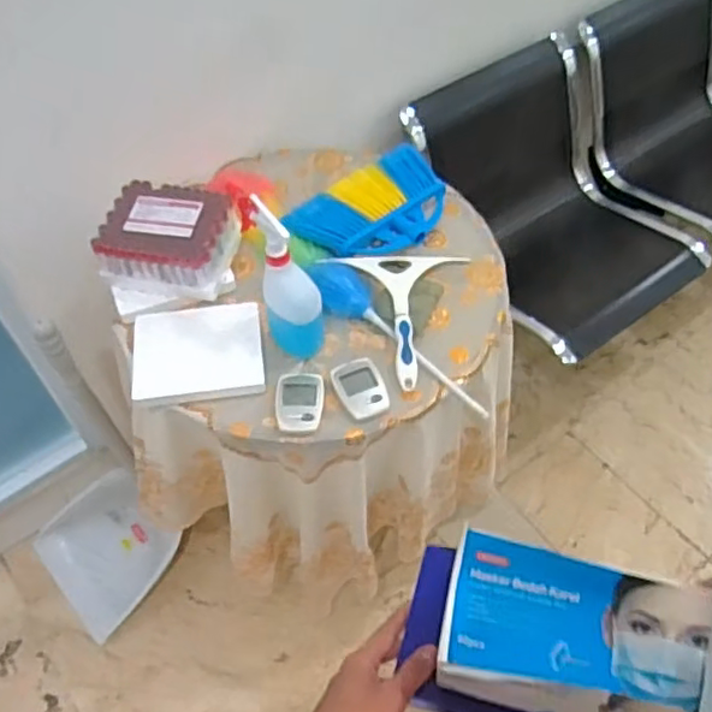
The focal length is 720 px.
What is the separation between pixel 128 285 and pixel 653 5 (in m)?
1.375

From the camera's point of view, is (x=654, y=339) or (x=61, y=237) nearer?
(x=61, y=237)

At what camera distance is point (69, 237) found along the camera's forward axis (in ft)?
3.980

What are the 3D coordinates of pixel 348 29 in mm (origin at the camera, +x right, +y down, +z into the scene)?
(-14, -589, 1299)

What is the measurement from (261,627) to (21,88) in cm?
106.1

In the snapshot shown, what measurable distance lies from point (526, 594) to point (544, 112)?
4.263ft

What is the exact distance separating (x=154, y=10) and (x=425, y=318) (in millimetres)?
694

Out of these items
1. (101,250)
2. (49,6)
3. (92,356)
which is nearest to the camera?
(101,250)

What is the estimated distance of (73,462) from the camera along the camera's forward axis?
1715 millimetres

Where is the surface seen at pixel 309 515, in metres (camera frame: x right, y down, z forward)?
(-0.071, 0.244, 1.100)

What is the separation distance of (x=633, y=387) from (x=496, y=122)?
72.6cm

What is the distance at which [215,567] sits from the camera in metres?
1.539

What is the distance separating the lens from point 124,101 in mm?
1215

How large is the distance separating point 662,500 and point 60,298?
1.307m

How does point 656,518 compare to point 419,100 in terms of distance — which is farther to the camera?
point 656,518

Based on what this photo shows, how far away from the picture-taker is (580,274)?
1692 millimetres

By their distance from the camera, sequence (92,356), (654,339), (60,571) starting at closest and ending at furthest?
(92,356)
(60,571)
(654,339)

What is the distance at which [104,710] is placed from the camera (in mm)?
1389

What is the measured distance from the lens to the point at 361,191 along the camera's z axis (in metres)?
1.146

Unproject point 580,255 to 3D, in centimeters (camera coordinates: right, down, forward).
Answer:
(52.4, -23.5, 168.3)

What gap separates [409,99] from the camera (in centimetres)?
138.9

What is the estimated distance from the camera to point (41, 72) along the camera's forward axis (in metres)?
1.121

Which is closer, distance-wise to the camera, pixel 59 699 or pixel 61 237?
pixel 61 237
